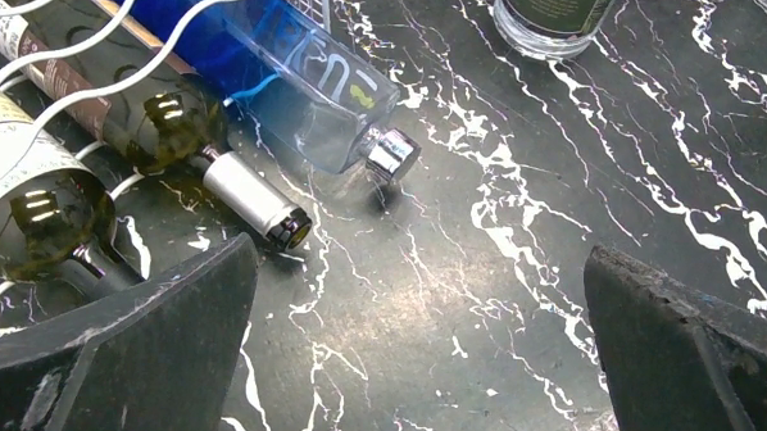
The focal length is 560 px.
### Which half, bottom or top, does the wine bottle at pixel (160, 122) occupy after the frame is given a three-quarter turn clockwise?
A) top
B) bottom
B

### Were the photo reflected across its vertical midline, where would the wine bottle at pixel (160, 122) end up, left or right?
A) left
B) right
B

